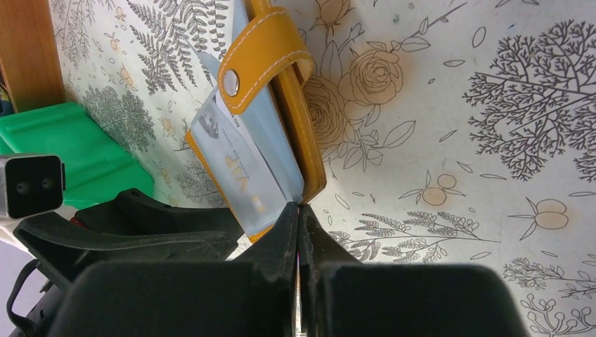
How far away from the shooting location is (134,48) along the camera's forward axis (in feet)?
0.794

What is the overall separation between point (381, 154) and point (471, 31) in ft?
0.221

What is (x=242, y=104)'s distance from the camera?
0.141 meters

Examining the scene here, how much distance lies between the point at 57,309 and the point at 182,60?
19.1 cm

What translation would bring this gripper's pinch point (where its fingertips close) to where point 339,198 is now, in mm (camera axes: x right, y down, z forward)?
(25, -2, 41)

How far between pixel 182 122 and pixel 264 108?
0.406 feet

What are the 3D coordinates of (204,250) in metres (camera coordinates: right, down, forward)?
(-0.058, 0.047, 0.182)

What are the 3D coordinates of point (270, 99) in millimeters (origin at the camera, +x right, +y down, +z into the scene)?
(-15, -35, 148)

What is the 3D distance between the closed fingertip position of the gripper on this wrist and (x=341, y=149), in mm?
46

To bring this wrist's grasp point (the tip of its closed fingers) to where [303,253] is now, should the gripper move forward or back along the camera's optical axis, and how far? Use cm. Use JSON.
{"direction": "back", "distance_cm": 6.3}

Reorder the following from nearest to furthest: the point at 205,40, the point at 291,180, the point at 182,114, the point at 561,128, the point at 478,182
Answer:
the point at 561,128 → the point at 478,182 → the point at 291,180 → the point at 205,40 → the point at 182,114

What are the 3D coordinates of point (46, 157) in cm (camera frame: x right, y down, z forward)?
(-18.7, -1.1, 22.1)

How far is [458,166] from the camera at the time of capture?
14.1 centimetres

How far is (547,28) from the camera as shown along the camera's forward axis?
105 millimetres

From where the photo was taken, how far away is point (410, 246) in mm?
176

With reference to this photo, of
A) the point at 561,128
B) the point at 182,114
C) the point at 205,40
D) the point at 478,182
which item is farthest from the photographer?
the point at 182,114

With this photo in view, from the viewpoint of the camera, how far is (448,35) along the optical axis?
12.2 centimetres

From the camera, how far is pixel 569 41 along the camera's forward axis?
0.103 metres

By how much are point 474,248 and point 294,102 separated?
11.7cm

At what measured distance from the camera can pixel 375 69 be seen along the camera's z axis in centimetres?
14.4

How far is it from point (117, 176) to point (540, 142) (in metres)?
0.327

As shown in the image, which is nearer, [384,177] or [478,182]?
[478,182]

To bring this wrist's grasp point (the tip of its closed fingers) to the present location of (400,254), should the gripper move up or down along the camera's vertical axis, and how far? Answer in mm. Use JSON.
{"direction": "down", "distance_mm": 31}

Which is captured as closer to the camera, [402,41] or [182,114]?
[402,41]

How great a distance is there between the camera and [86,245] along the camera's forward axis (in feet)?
0.565

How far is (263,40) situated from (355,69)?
0.047 meters
